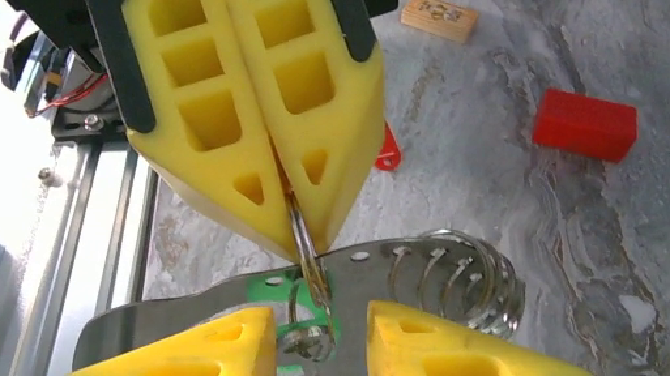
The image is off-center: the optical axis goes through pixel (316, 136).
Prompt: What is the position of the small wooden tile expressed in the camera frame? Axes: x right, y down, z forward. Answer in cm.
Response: 10.6, -10.3, 43.8

